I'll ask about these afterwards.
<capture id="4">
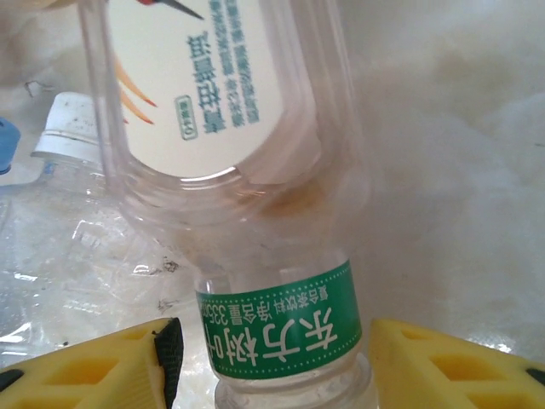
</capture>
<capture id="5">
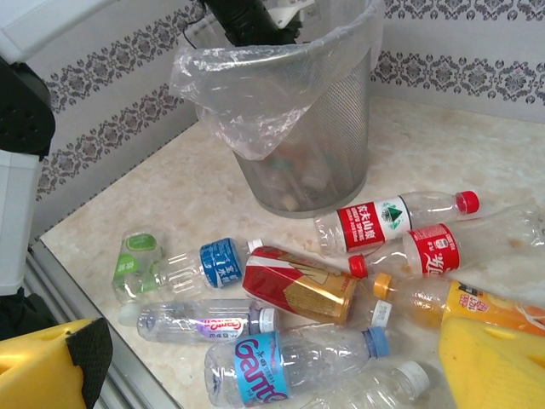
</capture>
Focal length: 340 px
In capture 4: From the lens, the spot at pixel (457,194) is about 10.1 centimeters away.
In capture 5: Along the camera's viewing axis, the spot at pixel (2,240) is 35.7 centimeters out.
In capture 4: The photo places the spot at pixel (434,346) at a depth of 7.3 centimeters.
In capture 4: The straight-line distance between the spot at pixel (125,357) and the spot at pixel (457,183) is 10.0 centimeters.
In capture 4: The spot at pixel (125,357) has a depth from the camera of 6.8 centimeters.
